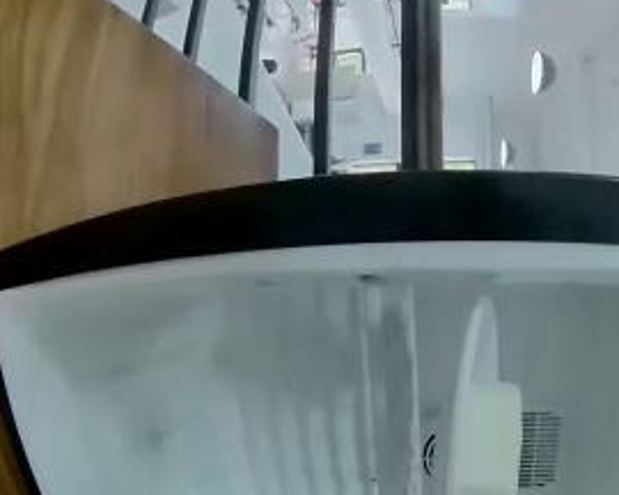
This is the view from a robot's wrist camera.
depth of point [184, 264] relative to point [491, 182], how much more
Approximately 56mm.
Camera-to-point [196, 262] range?
159mm from the camera.
Which has the larger distance to the camera, point [301, 241] or point [154, 273]?
Looks like point [154, 273].
Determine whether point [466, 239] or point [280, 225] is closer to the camera.
Point [466, 239] is nearer.
Determine the distance from point [301, 241] to point [466, 239].
~59mm
